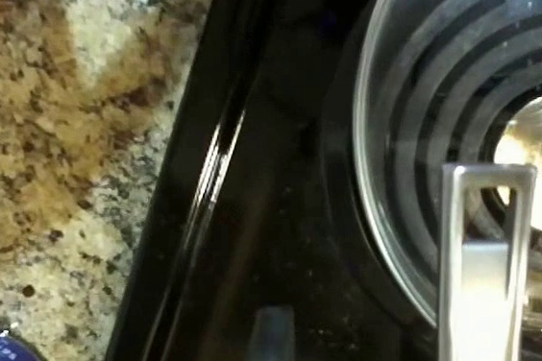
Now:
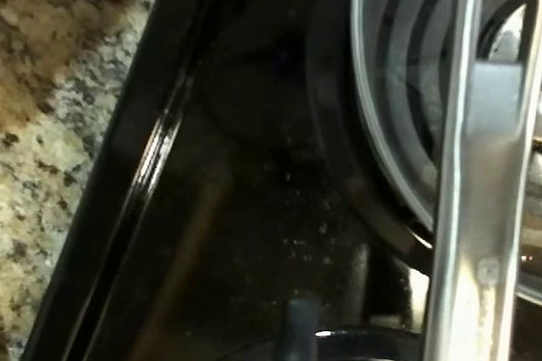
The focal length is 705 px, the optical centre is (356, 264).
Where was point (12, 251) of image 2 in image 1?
[65, 333]
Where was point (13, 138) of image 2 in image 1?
[58, 234]
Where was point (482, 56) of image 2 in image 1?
[465, 231]
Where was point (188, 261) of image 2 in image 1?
[222, 353]
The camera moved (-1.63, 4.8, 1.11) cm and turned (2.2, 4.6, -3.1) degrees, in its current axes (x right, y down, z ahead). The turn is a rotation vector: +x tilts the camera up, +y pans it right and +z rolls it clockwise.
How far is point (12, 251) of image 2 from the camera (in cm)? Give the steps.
Match in image 1: (65, 333)
Lens distortion: small
With the camera's turn undone = (65, 333) rotated by (-2.2, -4.6, 3.1) degrees = (-9, 345)
Shift in y = 345 - 251 = 94 px
Pixels from centre = 345 - 264 = 81 px
Depth = (focal length * move down - pixels from centre * move ahead) / shift = (705 * 4.8 - 81 * 1.11) / 94 = (3384 - 89.91) / 94 = 3294.09 / 94 = 35.0 cm
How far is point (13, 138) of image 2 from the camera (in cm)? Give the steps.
Match in image 1: (58, 234)
Lens distortion: small
With the camera's turn undone = (58, 234) rotated by (-2.2, -4.6, 3.1) degrees = (-9, 242)
Shift in y = 242 - 138 = 104 px
Pixels from centre = 242 - 264 = -22 px
Depth = (focal length * move down - pixels from centre * move ahead) / shift = (705 * 4.8 - (-22) * 1.11) / 104 = (3384 - (-24.42)) / 104 = 3408.42 / 104 = 32.8 cm
